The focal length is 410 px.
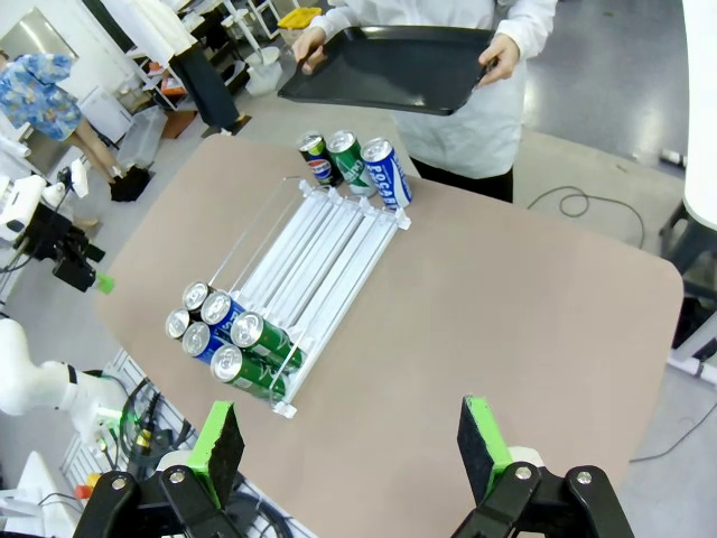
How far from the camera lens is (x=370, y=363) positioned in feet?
1.969

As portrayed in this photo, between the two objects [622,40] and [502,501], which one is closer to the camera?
[502,501]

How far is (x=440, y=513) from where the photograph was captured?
46.6 centimetres

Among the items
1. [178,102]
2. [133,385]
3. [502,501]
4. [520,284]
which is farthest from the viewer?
[178,102]

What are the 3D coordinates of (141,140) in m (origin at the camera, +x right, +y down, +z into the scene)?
(-1.653, -1.059, 2.660)

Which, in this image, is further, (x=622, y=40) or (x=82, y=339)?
(x=82, y=339)

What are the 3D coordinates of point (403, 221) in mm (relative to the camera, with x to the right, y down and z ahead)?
(73, -99, 676)

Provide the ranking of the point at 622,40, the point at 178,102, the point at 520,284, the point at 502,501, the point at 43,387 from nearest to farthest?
the point at 502,501 → the point at 520,284 → the point at 43,387 → the point at 622,40 → the point at 178,102

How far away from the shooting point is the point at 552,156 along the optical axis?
5.545 ft

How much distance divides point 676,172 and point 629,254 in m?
1.452

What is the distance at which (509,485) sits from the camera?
8.8 centimetres

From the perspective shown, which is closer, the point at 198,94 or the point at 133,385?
the point at 133,385

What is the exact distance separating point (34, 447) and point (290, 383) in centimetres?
275.0

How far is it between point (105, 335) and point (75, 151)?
237.7cm

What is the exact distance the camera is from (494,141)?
0.833 m

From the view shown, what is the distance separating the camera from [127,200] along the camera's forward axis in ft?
8.815

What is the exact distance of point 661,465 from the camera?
102.0cm

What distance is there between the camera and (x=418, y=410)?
54.3 centimetres

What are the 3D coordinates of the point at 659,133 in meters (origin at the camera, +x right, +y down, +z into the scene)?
(1.472, -0.722, 1.530)

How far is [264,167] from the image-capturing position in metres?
0.900

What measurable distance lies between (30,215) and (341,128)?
80.49 inches

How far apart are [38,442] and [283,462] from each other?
2.676m

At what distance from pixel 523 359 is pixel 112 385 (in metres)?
0.979
